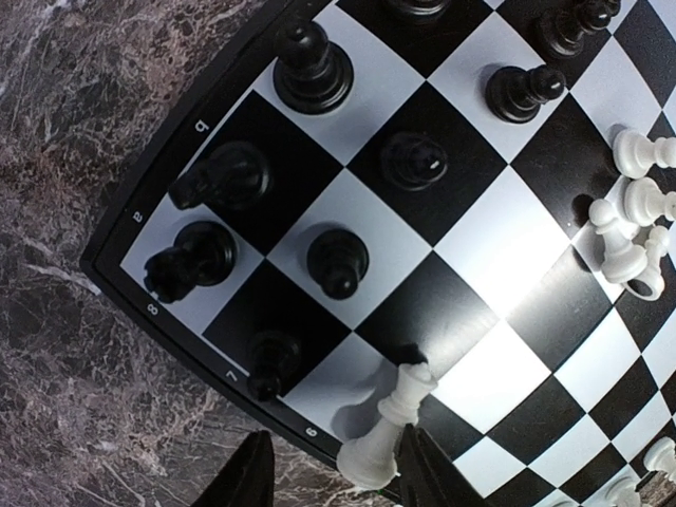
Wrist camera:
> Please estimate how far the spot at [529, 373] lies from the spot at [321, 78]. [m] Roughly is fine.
0.11m
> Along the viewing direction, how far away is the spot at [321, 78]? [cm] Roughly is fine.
7cm
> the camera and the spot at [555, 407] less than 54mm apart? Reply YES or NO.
NO
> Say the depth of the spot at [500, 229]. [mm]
92mm
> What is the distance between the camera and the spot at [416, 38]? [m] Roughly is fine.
0.08m
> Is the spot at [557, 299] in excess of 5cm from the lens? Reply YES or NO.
YES
